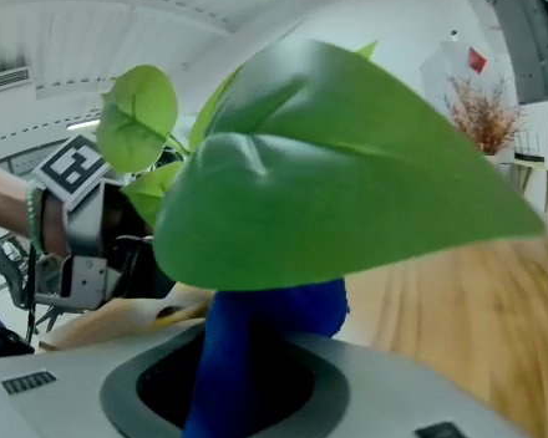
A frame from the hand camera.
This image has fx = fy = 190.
Pixel <133, 245> sits 13.8 cm from the camera.
Of the pair pixel <310, 339> and pixel <315, 310>, the one farther out is pixel <315, 310>.
The vector from pixel <146, 346> to pixel <128, 258> has a length of 12.1 cm.
Pixel <146, 346> is at a depth of 5.6 cm.
In the depth comparison of pixel <229, 307> and pixel <128, 258>, the closer one is pixel <229, 307>.
The picture puts pixel <133, 255> at a depth of 14.5 cm.
From pixel <229, 307> to pixel <315, 310> it is 4.8 cm.
